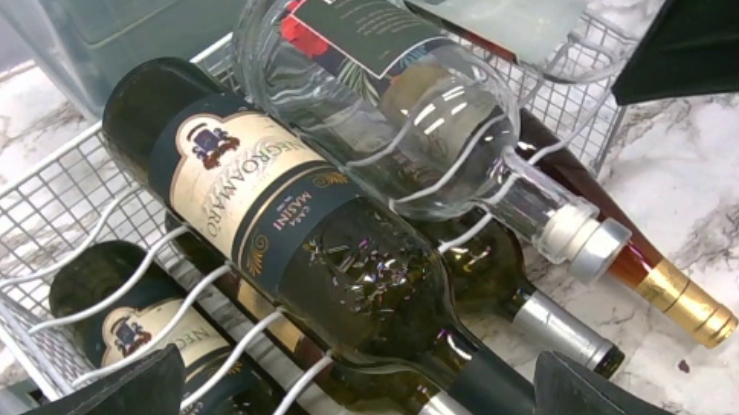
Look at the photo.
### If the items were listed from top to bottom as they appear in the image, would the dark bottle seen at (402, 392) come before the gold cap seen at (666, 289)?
No.

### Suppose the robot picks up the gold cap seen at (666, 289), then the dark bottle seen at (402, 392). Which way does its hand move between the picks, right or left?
Left.

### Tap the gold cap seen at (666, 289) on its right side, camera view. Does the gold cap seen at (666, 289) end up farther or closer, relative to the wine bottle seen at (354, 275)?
Closer.

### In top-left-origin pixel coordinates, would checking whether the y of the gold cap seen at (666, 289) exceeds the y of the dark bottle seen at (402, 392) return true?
No.

